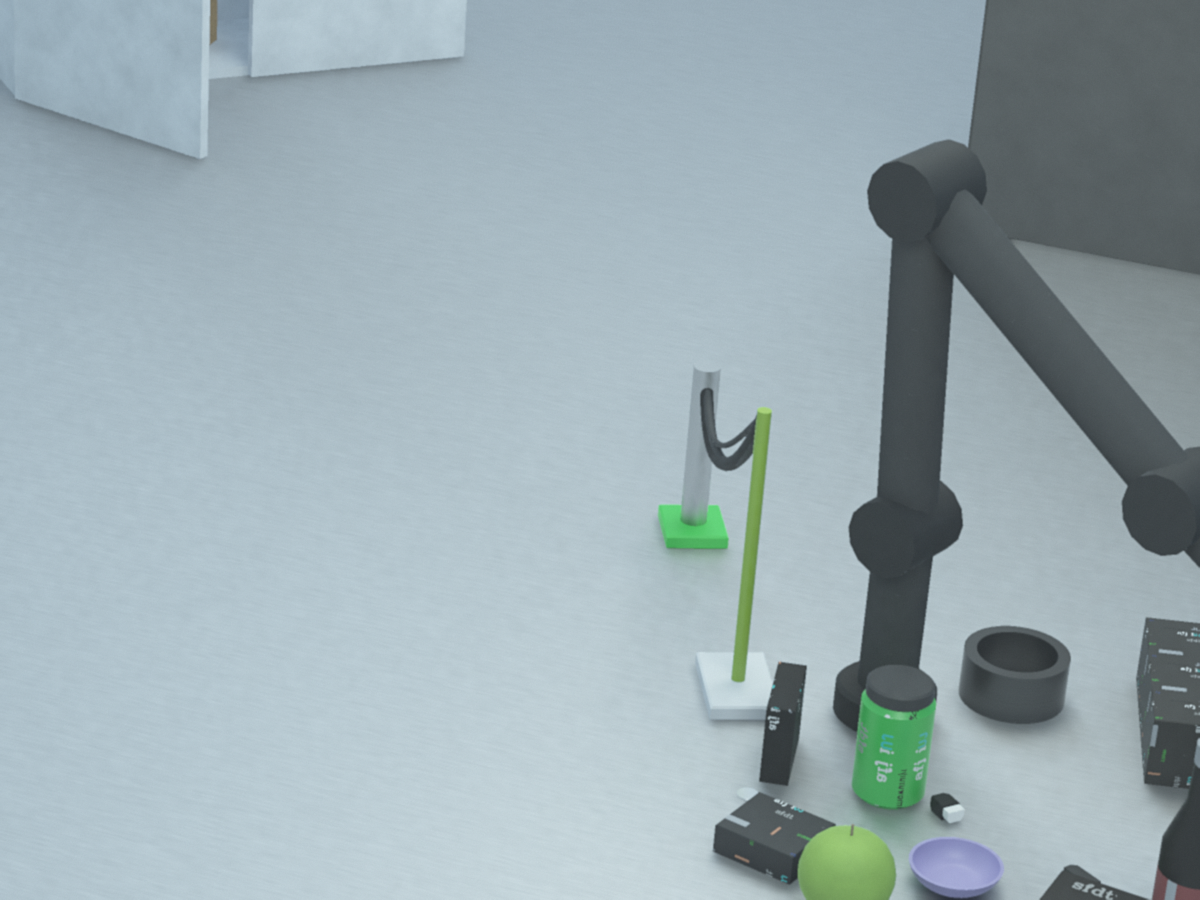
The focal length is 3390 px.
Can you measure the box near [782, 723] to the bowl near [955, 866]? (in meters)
0.20 m
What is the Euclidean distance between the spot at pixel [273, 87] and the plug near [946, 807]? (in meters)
1.87 m
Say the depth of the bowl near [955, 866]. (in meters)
2.90 m
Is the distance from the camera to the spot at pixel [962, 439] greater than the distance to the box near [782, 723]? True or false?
true
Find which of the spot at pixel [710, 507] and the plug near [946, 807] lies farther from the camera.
the spot at pixel [710, 507]
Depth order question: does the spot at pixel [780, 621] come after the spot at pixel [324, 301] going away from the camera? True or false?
false
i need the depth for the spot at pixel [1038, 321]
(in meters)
2.85 m
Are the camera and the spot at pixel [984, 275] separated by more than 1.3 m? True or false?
true
